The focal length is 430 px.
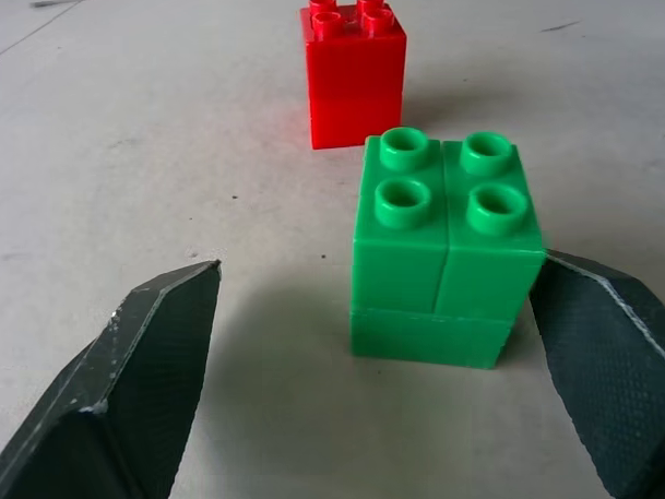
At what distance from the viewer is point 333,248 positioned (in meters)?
0.123

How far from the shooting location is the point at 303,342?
101 mm

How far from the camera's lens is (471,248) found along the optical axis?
0.073 m

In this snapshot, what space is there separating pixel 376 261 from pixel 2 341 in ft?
0.311

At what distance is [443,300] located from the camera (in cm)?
8.3

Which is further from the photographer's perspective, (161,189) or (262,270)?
(161,189)

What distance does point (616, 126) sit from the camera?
158mm

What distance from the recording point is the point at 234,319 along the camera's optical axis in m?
0.107

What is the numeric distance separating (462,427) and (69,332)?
95 mm

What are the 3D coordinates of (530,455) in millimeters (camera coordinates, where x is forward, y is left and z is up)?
(84, -39, -41)

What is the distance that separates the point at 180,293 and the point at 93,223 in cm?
7.5

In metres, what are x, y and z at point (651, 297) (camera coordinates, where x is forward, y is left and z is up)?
(0.068, -0.051, -0.008)

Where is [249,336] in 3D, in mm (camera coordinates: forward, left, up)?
(103, 20, -21)

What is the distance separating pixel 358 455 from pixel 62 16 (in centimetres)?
31.3

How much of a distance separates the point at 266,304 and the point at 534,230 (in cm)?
6.5

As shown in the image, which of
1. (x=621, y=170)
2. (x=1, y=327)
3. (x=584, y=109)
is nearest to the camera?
(x=1, y=327)

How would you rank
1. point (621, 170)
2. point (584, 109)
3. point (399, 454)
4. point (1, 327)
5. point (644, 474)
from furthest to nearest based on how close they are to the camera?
point (584, 109) → point (621, 170) → point (1, 327) → point (399, 454) → point (644, 474)

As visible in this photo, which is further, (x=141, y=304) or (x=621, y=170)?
(x=621, y=170)

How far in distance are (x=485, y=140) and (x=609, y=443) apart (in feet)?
0.193

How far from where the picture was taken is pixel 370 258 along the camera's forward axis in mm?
78

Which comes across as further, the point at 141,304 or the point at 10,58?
the point at 10,58

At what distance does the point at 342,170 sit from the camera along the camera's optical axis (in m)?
0.149

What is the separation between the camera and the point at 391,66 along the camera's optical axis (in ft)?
0.455
